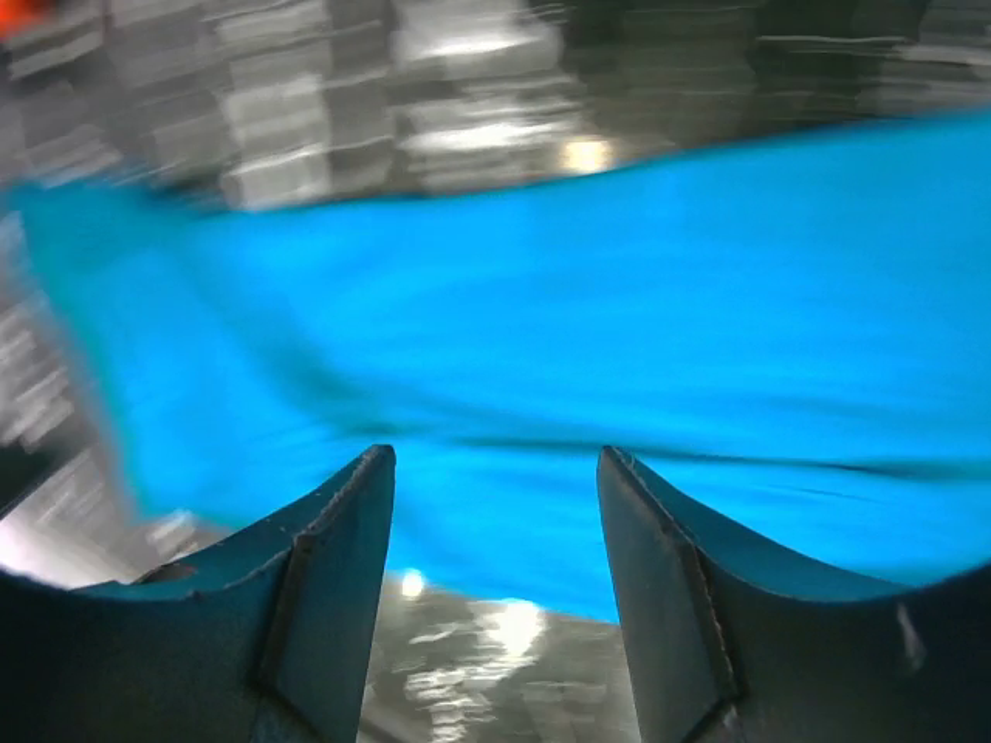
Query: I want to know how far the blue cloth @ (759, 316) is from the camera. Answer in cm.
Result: 20.0 cm
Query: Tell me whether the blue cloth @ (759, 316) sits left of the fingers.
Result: no
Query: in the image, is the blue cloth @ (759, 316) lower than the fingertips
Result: no
